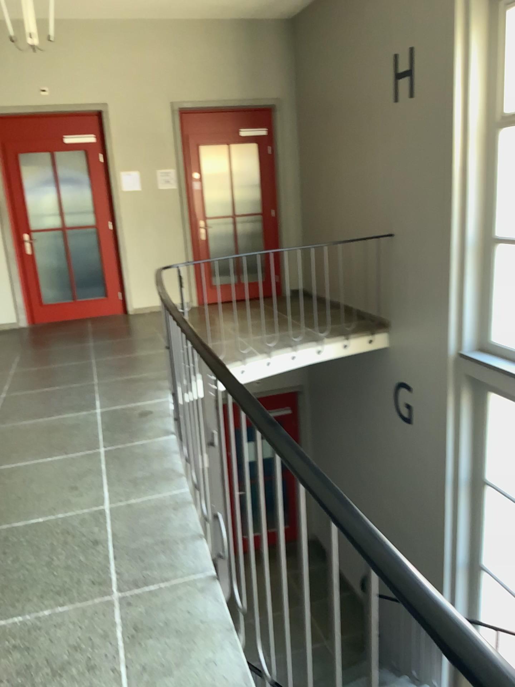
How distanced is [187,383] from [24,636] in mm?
1023

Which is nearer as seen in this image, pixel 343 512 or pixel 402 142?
pixel 343 512

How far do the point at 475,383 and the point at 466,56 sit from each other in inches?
97.2

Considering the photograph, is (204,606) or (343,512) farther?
(204,606)

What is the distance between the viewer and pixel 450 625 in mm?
667

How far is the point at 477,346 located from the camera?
4.72m

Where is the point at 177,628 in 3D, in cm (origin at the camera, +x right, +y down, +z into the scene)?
(-28, 97, 195)

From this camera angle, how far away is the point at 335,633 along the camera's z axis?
1030mm

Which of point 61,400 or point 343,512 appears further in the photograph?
point 61,400

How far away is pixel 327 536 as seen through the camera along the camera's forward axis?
1000mm

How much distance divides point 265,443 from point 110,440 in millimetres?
2391

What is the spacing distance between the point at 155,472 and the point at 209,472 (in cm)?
101

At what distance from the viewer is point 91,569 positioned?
229cm

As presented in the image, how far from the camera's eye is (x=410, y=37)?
15.3 ft

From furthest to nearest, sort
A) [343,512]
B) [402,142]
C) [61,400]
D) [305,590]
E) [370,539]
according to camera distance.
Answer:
[402,142], [61,400], [305,590], [343,512], [370,539]

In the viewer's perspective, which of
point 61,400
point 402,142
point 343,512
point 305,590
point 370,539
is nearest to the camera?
point 370,539

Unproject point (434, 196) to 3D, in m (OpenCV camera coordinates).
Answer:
(1.42, -1.17, 4.65)

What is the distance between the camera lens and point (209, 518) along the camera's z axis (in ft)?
7.41

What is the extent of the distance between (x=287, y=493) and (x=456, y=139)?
3914 millimetres

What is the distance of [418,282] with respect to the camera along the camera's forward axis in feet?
16.3

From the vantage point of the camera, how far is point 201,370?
205cm

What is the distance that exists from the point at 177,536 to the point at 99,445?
116 centimetres

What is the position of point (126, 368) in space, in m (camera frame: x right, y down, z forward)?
(-1.13, 0.22, 4.93)
